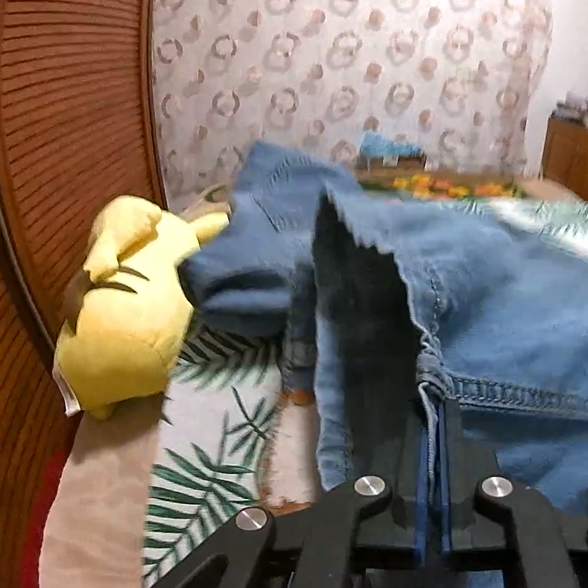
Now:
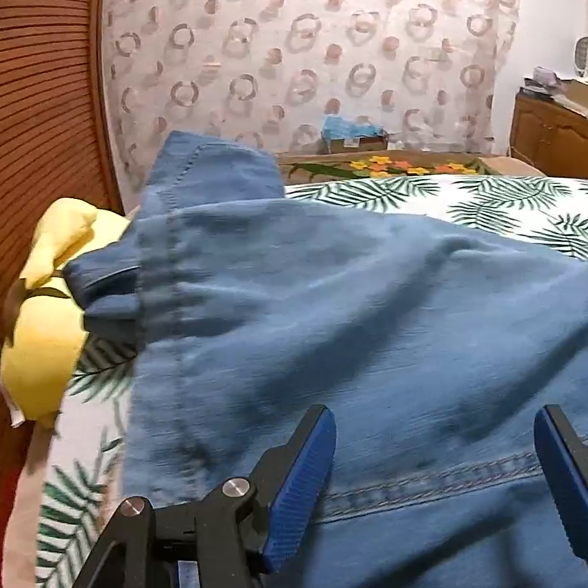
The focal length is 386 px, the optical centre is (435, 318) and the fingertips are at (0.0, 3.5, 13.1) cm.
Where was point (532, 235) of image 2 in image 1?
out of view
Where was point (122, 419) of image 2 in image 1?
[246, 406]
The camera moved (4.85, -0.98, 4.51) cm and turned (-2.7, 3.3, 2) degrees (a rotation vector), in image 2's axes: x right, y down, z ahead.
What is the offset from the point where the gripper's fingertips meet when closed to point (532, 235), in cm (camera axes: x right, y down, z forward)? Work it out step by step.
Same point in image 1: out of view, so can't triangulate
Estimated depth ≈ 35.4 cm
Right of the camera ≈ 9.3 cm
Down from the camera ≈ -7.9 cm
From the fingertips = (right, down, depth) − fingertips = (9.3, -7.9, 35.4) − (0.0, 3.5, 13.1) = (9.3, -11.4, 22.3) cm
Between the fingers? no
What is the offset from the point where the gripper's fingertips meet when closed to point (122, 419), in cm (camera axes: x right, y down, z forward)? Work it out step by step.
Same point in image 1: (246, 406)
Lens distortion: too large to triangulate
Estimated depth ≈ 15.4 cm
Right of the camera ≈ -17.1 cm
Down from the camera ≈ 5.6 cm
From the fingertips = (right, down, depth) − fingertips = (-17.1, 5.6, 15.4) − (0.0, 3.5, 13.1) = (-17.1, 2.1, 2.3) cm
Between the fingers? no
